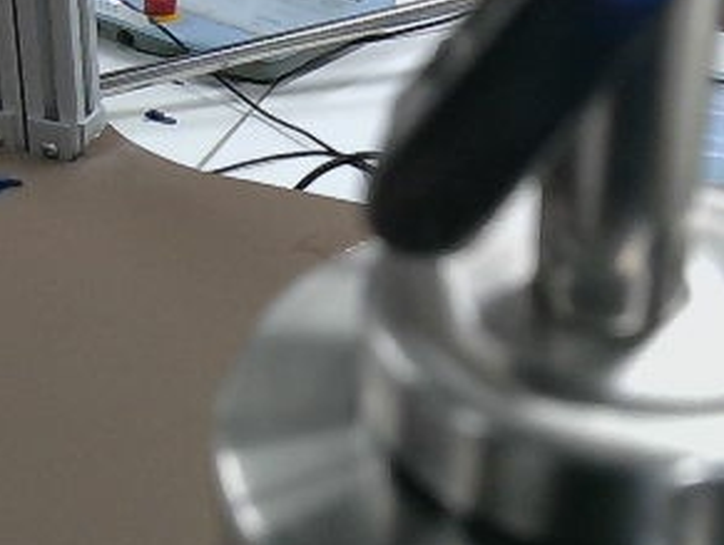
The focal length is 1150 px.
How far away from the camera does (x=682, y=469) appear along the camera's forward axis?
0.13m

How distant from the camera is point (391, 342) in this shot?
0.482 feet

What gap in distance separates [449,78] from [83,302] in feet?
1.45

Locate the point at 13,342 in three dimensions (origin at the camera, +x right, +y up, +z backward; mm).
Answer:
(-150, -30, -509)

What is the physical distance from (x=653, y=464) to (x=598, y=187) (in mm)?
32

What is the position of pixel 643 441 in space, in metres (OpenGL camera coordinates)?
(0.032, -0.020, -0.131)

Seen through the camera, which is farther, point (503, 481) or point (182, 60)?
point (182, 60)

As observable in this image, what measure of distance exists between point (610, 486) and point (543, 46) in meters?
0.05

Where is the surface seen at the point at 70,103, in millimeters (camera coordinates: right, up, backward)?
(-153, 89, -619)

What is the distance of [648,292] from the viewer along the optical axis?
140 mm

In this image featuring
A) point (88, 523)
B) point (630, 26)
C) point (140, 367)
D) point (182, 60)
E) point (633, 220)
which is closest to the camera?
point (630, 26)

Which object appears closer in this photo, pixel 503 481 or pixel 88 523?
pixel 503 481

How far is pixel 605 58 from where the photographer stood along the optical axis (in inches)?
4.51

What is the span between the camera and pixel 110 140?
64.8 centimetres

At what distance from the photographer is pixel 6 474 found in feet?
1.45

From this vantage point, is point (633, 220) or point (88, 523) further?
point (88, 523)

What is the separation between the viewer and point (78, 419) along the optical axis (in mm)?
469

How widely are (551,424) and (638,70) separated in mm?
42

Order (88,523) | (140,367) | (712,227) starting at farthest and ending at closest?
(140,367) → (88,523) → (712,227)

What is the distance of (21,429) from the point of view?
46.3 cm

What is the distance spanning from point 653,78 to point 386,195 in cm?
3.1

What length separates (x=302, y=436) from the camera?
0.516 feet

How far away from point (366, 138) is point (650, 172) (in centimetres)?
79.5
